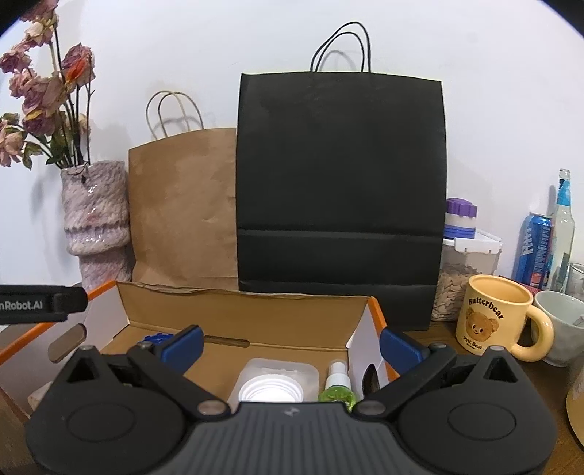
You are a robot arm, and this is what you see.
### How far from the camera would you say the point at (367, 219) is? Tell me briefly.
The point at (367, 219) sits 0.30 m from the camera.

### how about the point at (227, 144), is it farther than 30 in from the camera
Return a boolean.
False

